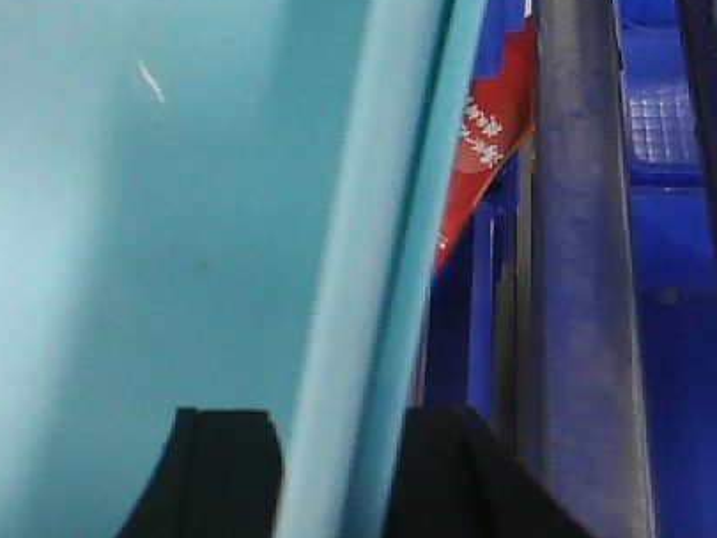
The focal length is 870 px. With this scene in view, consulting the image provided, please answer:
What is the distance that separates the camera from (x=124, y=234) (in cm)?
18.4

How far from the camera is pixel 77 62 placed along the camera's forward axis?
0.598ft

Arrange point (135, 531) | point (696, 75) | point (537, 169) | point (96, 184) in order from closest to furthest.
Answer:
point (135, 531) < point (96, 184) < point (537, 169) < point (696, 75)

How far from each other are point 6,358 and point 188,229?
4.9cm

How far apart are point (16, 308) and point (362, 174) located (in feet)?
0.404

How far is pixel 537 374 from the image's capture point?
0.306m

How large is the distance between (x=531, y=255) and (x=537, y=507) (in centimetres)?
25.5

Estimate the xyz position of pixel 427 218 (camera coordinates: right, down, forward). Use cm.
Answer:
(0.8, -0.6, 10.3)

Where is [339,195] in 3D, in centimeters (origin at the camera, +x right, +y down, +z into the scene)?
(-0.2, -0.8, 9.0)

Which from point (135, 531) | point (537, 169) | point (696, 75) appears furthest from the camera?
point (696, 75)

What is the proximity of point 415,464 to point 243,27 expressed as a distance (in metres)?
0.108

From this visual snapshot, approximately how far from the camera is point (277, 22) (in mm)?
175

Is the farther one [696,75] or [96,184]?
[696,75]

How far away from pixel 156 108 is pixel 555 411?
6.99 inches

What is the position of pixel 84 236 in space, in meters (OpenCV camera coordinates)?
(-0.059, -0.007, 0.185)

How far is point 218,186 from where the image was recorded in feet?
0.596

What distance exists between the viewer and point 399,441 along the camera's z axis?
9.9 cm

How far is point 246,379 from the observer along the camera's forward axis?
0.188m

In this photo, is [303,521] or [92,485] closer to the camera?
[303,521]

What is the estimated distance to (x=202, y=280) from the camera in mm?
184

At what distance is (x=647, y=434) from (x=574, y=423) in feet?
0.105

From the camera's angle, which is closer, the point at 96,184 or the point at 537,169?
the point at 96,184

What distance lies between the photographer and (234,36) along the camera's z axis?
0.175 m
